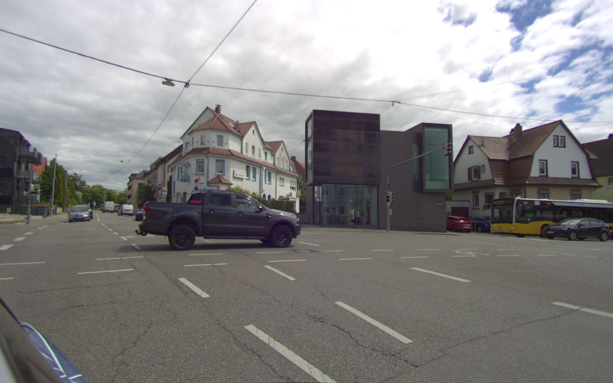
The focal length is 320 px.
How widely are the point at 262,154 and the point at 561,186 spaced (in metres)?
34.3

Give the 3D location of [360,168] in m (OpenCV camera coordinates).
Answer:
(5.14, -1.84, 27.64)

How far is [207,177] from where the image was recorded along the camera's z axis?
3579cm

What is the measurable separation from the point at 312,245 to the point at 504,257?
251 inches

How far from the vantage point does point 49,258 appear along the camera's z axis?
26.4 ft

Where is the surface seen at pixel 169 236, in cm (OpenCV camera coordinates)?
(-391, 133, 940)

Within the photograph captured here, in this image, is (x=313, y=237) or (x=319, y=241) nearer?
(x=319, y=241)

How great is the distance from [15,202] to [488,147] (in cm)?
5621

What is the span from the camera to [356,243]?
44.4 ft

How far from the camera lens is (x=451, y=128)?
96.1ft

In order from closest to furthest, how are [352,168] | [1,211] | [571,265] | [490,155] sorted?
[571,265]
[352,168]
[490,155]
[1,211]

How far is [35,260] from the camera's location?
7718 mm

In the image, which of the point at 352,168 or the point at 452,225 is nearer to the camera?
the point at 352,168

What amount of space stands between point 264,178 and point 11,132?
102ft

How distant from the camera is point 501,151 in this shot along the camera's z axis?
3424 centimetres

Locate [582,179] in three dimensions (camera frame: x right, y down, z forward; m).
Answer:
(27.63, -1.05, 31.36)

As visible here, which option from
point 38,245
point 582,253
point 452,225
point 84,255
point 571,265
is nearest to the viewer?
point 84,255

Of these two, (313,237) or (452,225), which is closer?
(313,237)

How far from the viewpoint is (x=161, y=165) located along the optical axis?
62.5 metres

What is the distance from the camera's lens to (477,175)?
34.8 metres

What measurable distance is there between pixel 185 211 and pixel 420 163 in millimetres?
24503

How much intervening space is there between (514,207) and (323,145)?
15.1 metres

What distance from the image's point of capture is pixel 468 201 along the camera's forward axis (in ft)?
118
